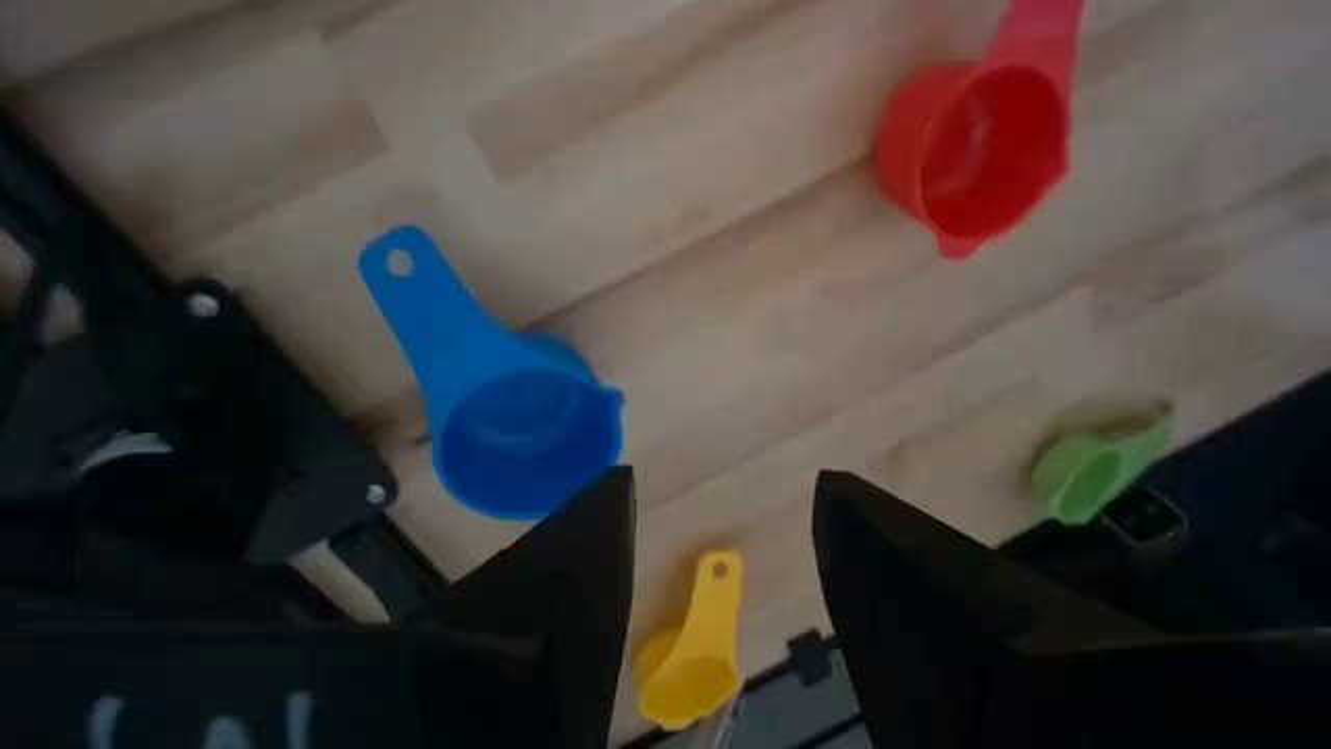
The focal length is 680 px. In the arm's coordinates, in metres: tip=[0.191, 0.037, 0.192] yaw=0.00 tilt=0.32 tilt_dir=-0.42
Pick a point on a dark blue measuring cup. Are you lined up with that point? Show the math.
Dark blue measuring cup: pixel (520, 406)
Spot straight below the gripper: (551, 209)
Gap right in the picture ≈ -0.023 m
Gap up in the picture ≈ -0.096 m
Picture right, in the arm's axes = (cos(yaw), sin(yaw)) = (cos(0.00), sin(0.00)) = (1.000, 0.000)
Picture up, in the arm's axes = (-sin(yaw), cos(yaw)) = (0.000, 1.000)
Move = gap right × picture right + gap up × picture up = -0.023 × (1.000, 0.000) + (-0.096) × (0.000, 1.000) = (-0.023, -0.096) m
New position = tip + move = (0.191, 0.037) + (-0.023, -0.096) = (0.168, -0.059) m
Length of the move = √((-0.023)² + (-0.096)²) = 0.099 m
Lined up (within 0.02 m)? 0.099 ≥ 0.02, so no
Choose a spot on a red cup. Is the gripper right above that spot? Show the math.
Red cup: pixel (972, 136)
Spot straight below the gripper: (551, 209)
Gap right in the picture ≈ 0.198 m
Gap up in the picture ≈ 0.024 m
Picture right, in the arm's axes = (cos(yaw), sin(yaw)) = (cos(0.00), sin(0.00)) = (1.000, 0.000)
Picture up, in the arm's axes = (-sin(yaw), cos(yaw)) = (0.000, 1.000)
Move = gap right × picture right + gap up × picture up = 0.198 × (1.000, 0.000) + 0.024 × (0.000, 1.000) = (0.198, 0.024) m
New position = tip + move = (0.191, 0.037) + (0.198, 0.024) = (0.389, 0.061) m
Length of the move = √(0.198² + 0.024²) = 0.199 m
Lined up (within 0.02 m)? 0.199 ≥ 0.02, so no
